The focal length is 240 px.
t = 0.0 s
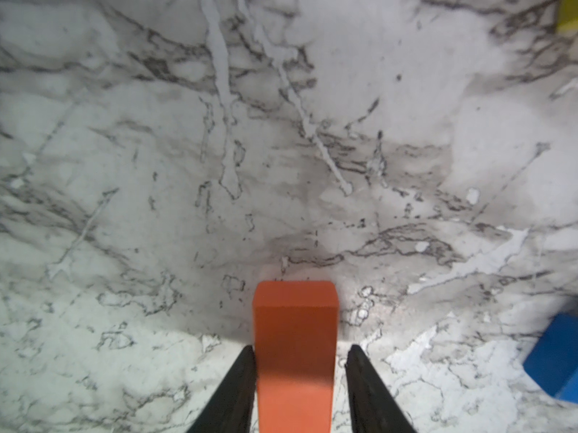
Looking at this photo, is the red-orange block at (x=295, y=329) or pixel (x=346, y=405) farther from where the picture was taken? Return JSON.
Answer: {"answer": "pixel (x=346, y=405)"}
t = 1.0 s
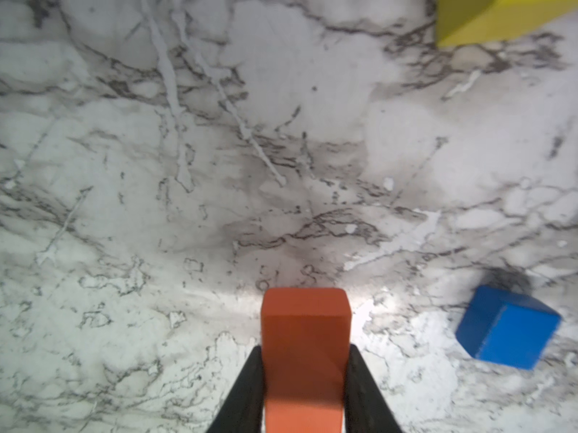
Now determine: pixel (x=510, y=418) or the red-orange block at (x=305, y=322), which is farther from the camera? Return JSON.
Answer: {"answer": "pixel (x=510, y=418)"}
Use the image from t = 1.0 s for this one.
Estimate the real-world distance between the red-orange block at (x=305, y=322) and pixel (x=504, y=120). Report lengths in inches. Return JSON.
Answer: {"answer_in": 4.2}
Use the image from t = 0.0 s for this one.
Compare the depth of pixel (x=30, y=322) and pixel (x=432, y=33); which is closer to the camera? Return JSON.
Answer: {"answer": "pixel (x=432, y=33)"}
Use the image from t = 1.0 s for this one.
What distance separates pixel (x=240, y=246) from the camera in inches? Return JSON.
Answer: {"answer_in": 4.4}
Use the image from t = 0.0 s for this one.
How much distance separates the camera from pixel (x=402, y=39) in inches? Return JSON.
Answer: {"answer_in": 2.8}
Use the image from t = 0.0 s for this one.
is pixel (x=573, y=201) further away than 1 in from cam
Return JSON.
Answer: {"answer": true}
